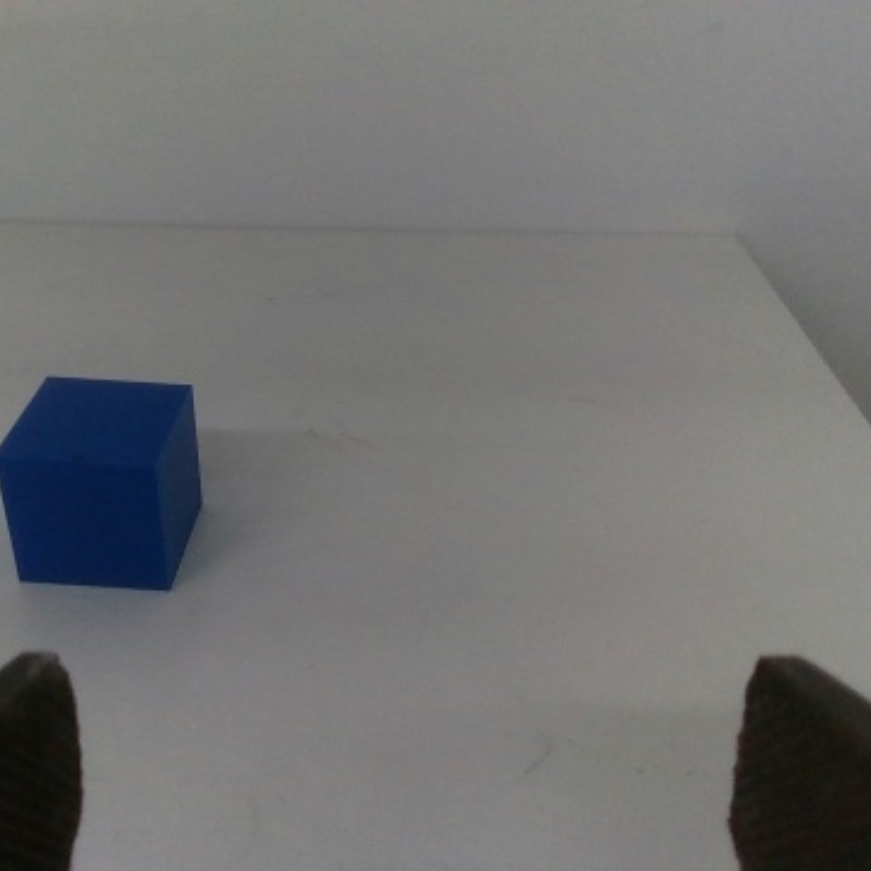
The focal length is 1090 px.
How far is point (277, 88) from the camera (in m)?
0.599
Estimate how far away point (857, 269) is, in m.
0.642
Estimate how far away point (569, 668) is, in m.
0.333
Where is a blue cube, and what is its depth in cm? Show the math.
Position in the image: (100, 448)
Opposite edges: (92, 583), (105, 380)
Size in the image = sqrt((105 - 92)^2 + (583 - 380)^2) = 203 px
True size ≈ 6.9 cm
Depth = focal length * true size / size in the image = 1090 * 6.9 / 203 = 37.0 cm
